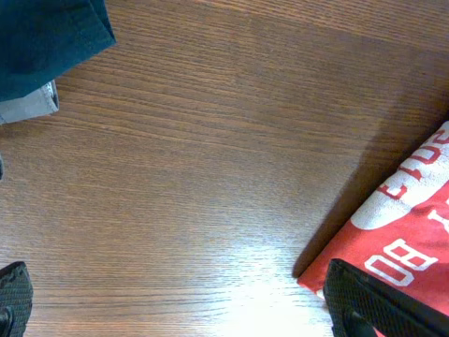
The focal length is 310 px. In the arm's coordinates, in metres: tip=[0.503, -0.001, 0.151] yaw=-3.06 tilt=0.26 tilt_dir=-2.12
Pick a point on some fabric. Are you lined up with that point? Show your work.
Fabric: at (407, 238)
Going straight down, the gripper lands at: (148, 163)
Offset right in the image ~ 0.225 m
Offset up in the image ~ -0.068 m
Image right, in the arm's axes = (cos(yaw), sin(yaw)) = (cos(-3.06), sin(-3.06)) = (-0.997, -0.082)
Image up, in the arm's axes = (-sin(yaw), cos(yaw)) = (0.082, -0.997)
Move = offset right * image right + offset up * image up = 0.225 * (-0.997, -0.082) + (-0.068) * (0.082, -0.997) = (-0.230, 0.049) m
New position = tip + move = (0.503, -0.001) + (-0.230, 0.049) = (0.273, 0.048) m
Length of the move = sqrt((-0.230)**2 + 0.049**2) = 0.235 m
Lined up (within 0.02 m)? 0.235 >= 0.02, so no
